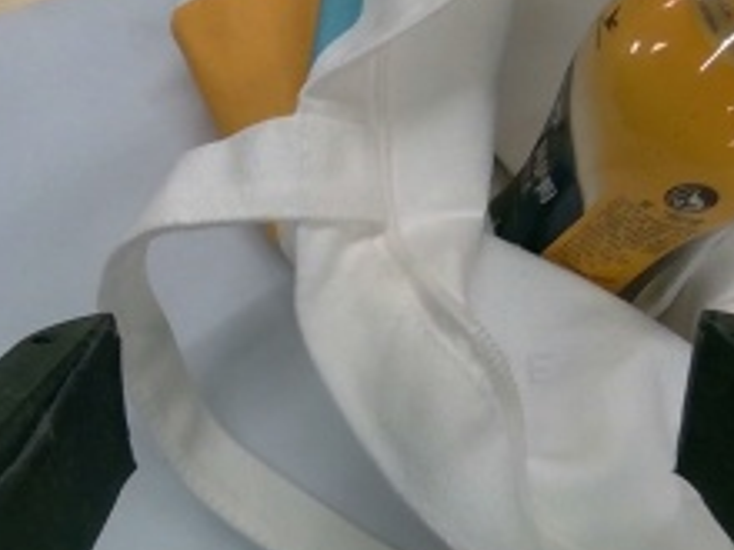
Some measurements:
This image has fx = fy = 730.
What distance is pixel 361,88 from the camera at in m? Just the number. 0.176
Give me the difference in range between pixel 321,31 and pixel 328,268, the first being farther. (in m) Just the number. 0.062
how far away is pixel 125,38 from the camera in this shot
(in m) Just the number. 0.295
Quick one: depth of pixel 642,318 in m? Just the number. 0.196
I need the actual distance from pixel 328,268 to pixel 321,31, not the on-screen one. (in m) Just the number. 0.097
Depth of pixel 548,318 from the viewer in m? Just the number. 0.192
